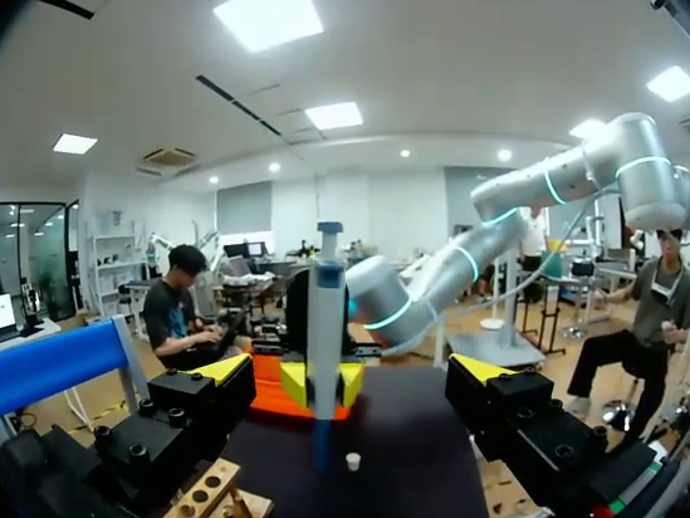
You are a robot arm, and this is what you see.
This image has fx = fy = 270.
**Question:** Out of the stopper located at <352, 459> and the pipette located at <324, 325>, which one is the farther away?
**Answer:** the stopper

**Question:** camera to the spot at pixel <450, 209> distance pls
**Answer:** 506 cm

**Question:** Is it more than 200 cm from the camera to the spot at pixel <575, 311>? (Y/N)
**Answer:** Y

**Question:** Give me the depth of the spot at pixel <405, 252>.
**Answer:** 520 cm

**Question:** The spot at pixel <328, 191> — depth?
**Answer:** 535 cm

**Question:** Check whether the distance from the camera to the spot at pixel <367, 47> exceeds 92 cm. (Y/N)
**Answer:** Y

